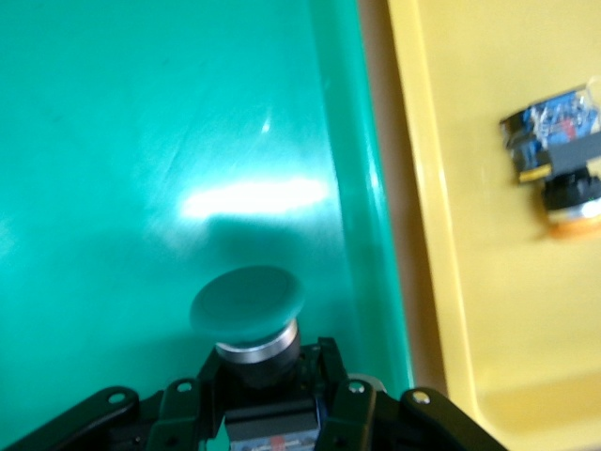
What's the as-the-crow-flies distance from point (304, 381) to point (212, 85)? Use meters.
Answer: 0.162 meters
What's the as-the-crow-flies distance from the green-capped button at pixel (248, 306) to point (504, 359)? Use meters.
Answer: 0.180 meters
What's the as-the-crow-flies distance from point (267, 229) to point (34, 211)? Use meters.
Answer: 0.127 meters
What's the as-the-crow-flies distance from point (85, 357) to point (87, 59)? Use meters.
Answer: 0.165 meters
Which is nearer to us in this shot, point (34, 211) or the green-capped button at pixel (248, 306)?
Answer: the green-capped button at pixel (248, 306)
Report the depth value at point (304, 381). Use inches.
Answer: 5.1 inches
